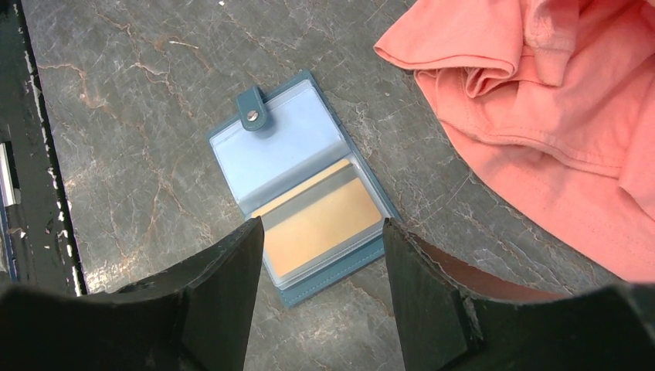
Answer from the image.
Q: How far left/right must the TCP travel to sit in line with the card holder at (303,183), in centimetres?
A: left 1.5 cm
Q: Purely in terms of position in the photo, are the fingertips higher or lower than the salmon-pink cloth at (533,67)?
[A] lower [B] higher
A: A
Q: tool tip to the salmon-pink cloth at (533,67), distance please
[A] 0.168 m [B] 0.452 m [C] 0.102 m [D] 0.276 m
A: A
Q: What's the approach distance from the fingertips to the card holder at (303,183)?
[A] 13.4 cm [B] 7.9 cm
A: B
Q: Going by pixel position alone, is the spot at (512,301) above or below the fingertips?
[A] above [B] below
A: B
